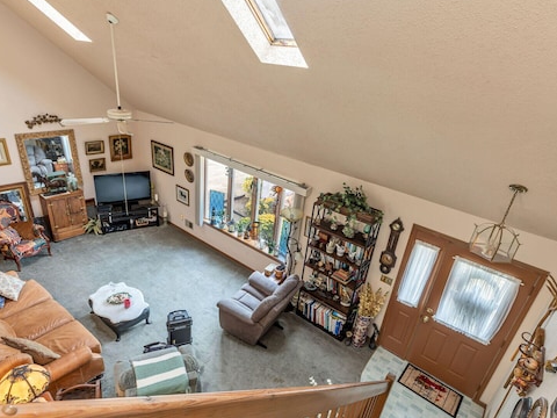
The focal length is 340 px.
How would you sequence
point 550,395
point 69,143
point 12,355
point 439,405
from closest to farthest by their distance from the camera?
1. point 550,395
2. point 12,355
3. point 439,405
4. point 69,143

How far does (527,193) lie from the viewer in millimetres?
2861

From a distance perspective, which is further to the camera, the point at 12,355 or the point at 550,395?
the point at 12,355

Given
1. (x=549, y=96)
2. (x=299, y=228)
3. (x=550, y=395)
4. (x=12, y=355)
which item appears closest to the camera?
(x=549, y=96)

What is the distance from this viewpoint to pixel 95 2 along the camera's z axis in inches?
128

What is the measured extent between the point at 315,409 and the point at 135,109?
289 inches

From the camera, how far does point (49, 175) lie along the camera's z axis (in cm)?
652

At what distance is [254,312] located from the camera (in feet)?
14.5

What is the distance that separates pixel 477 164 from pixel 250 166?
344 centimetres

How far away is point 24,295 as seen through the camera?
436 centimetres

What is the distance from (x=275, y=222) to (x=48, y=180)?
4529 mm

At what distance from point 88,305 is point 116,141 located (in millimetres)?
3668

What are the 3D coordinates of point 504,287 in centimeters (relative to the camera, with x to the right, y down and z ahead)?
(254, 89, 390)

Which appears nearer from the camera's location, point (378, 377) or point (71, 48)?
point (378, 377)

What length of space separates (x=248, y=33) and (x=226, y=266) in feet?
14.7

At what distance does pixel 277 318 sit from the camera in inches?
201

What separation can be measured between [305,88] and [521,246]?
9.25 feet

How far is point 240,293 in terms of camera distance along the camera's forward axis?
5.06 meters

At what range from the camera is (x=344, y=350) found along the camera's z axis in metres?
4.78

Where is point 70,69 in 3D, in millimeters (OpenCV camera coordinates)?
(-3784, -2524, 6147)

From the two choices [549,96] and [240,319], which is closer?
[549,96]

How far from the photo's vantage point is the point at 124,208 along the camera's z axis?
7253 millimetres

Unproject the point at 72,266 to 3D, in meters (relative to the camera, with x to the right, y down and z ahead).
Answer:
(-3.64, 1.02, 5.86)
